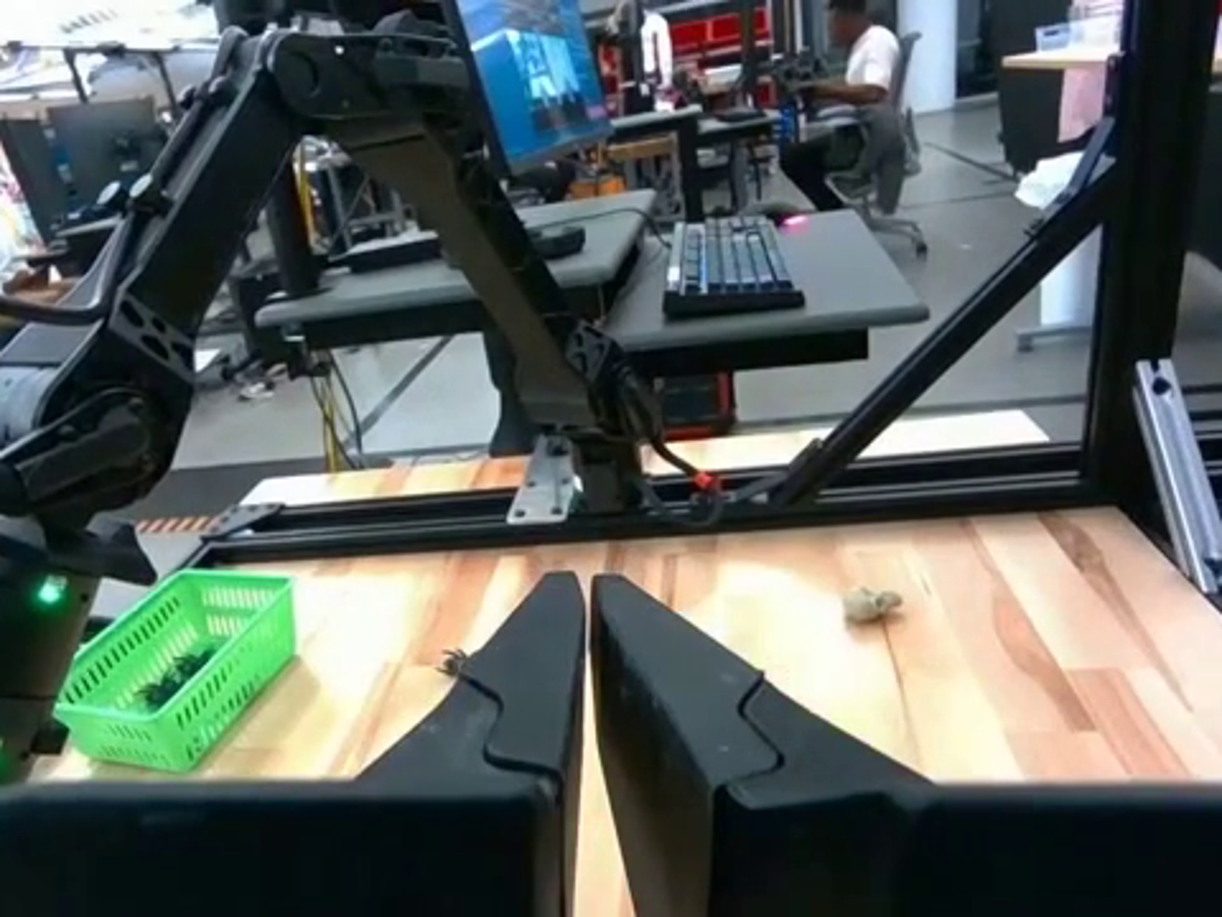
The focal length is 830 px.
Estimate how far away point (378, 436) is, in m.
3.329
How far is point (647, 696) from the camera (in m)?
0.075
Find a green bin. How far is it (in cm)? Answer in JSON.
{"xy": [217, 612], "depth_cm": 62.2}
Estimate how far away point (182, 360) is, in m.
0.331
